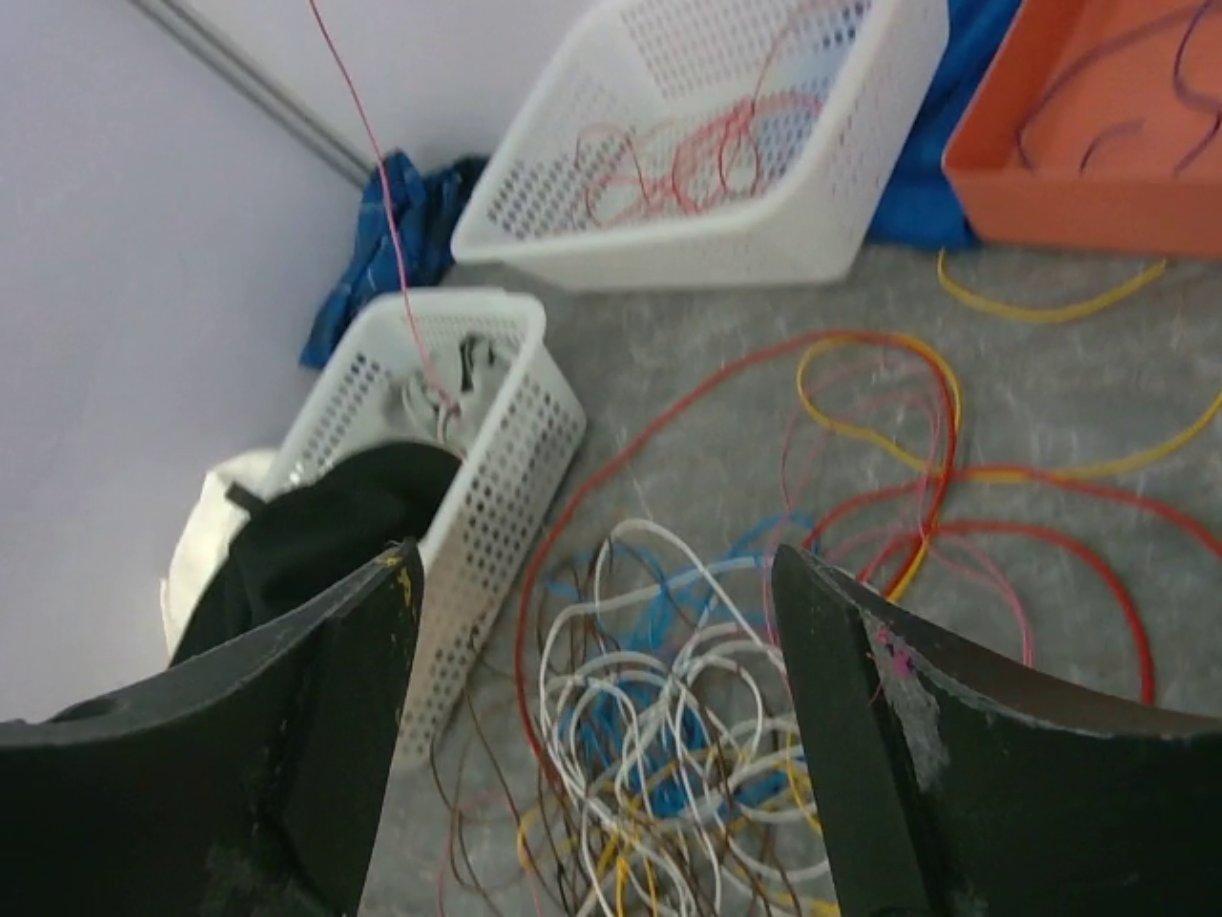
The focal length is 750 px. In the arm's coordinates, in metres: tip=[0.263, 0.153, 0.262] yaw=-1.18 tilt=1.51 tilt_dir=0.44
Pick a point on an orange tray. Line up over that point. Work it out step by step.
Orange tray: at (1135, 128)
Where the gripper would land: (962, 783)
Error right in the picture: about 0.174 m
Error up in the picture: about 0.288 m
Picture right, in the arm's axes = (cos(yaw), sin(yaw)) = (cos(-1.18), sin(-1.18)) = (0.381, -0.925)
Picture up, in the arm's axes = (-sin(yaw), cos(yaw)) = (0.925, 0.381)
Move = error right * picture right + error up * picture up = 0.174 * (0.381, -0.925) + 0.288 * (0.925, 0.381) = (0.333, -0.051) m
Goal = tip + move = (0.263, 0.153) + (0.333, -0.051) = (0.596, 0.102) m
Distance to move = sqrt(0.333^2 + (-0.051)^2) = 0.337 m
Lined up before moving (within 0.02 m)? 0.337 >= 0.02, so no
